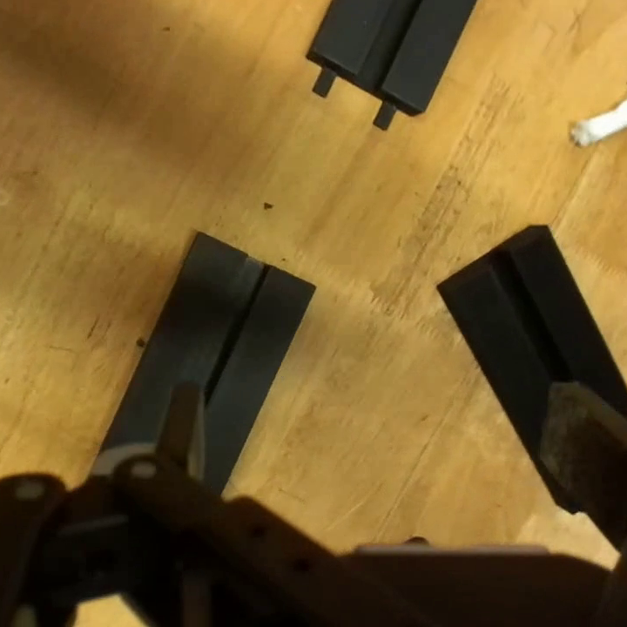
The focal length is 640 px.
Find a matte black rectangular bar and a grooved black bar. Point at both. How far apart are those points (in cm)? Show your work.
Matte black rectangular bar: pixel (282, 299), depth ≈ 31.5 cm
Grooved black bar: pixel (515, 301), depth ≈ 33.9 cm
Difference in the image plane ≈ 12.5 cm
Depth difference = 33.9 - 31.5 = 2.4 cm
Straight-line distance = √(difference in the image plane² + depth difference²) = √(12.5² + 2.4²) = 12.7 cm
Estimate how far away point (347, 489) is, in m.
0.347
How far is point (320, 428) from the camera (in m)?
0.340
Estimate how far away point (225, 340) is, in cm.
31.6
